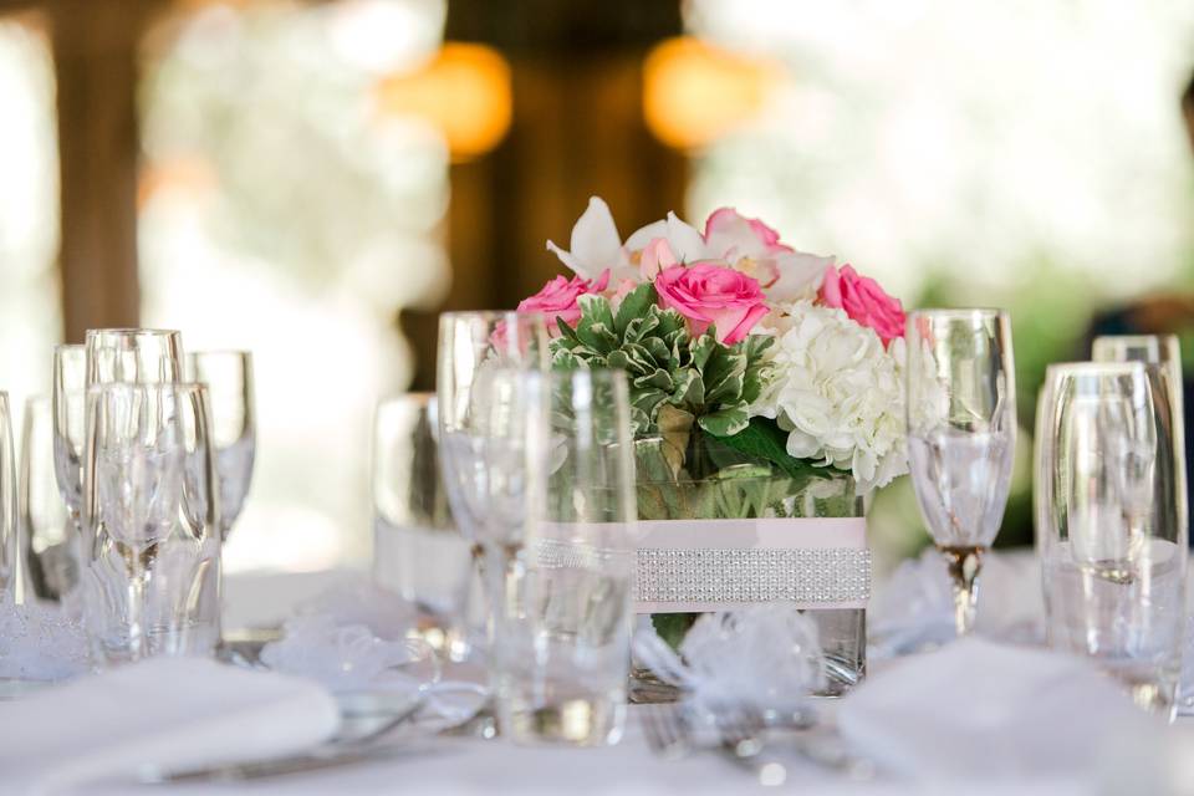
How wide is the square glass vase from the gripper's point of view? Roughly is fine. Use a full sentence. Side to side, the width of the square glass vase is about 6 in.
how wide is the water glass at pixel (569, 561), more than 0.79 in? (Y/N) Y
Which is at a greater distance from the camera, the square glass vase or the folded napkin at pixel (989, 713)? Use a full sentence. Ranking the square glass vase and the folded napkin at pixel (989, 713) by depth, the farther comes out as the square glass vase.
I need the length of the water glass at pixel (569, 561). Roughly is fine. Use a full sentence. The maximum extent of the water glass at pixel (569, 561) is roughly 6 in.
From the image, estimate how long the floral centerpiece really is. Roughly is fine. Use a full sentence. Judging from the image, the floral centerpiece is about 10 in long.
